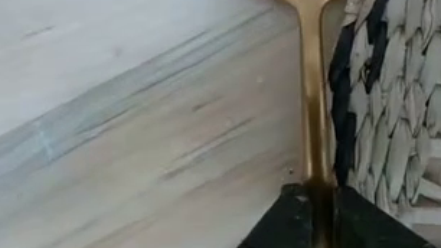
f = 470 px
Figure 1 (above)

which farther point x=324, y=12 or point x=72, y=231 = point x=72, y=231
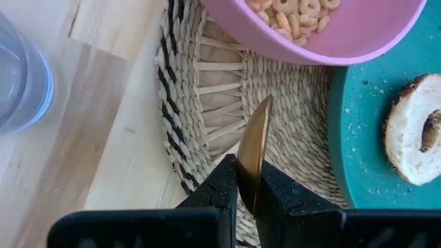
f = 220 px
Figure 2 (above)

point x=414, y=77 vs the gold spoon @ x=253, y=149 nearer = the gold spoon @ x=253, y=149
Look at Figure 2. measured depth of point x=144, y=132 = 15.0 centimeters
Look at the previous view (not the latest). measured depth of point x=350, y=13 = 9.5 centimeters
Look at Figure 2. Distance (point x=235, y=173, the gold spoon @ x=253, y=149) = 1.1 centimeters
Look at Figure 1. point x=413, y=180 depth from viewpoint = 10.1 centimeters
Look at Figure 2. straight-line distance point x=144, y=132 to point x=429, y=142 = 24.9 centimeters
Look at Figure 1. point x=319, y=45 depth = 9.5 centimeters
